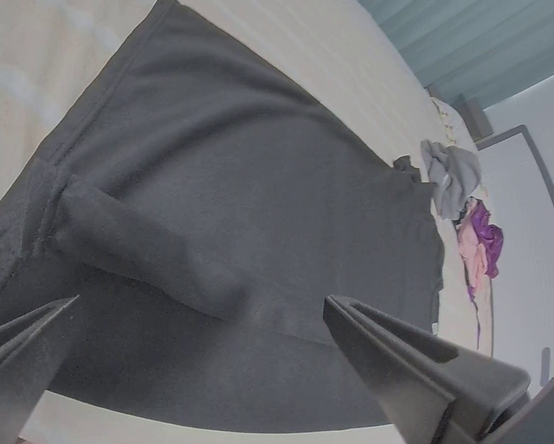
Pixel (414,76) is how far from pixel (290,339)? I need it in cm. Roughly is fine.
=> about 141 cm
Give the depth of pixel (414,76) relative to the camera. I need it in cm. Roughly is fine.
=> about 116 cm
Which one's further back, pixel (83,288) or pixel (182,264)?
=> pixel (182,264)
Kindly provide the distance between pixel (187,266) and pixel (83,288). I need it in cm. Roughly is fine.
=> about 6 cm
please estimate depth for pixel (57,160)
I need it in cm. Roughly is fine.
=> about 10 cm
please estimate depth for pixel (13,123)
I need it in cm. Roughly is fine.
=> about 9 cm
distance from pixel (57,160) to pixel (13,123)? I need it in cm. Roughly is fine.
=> about 3 cm
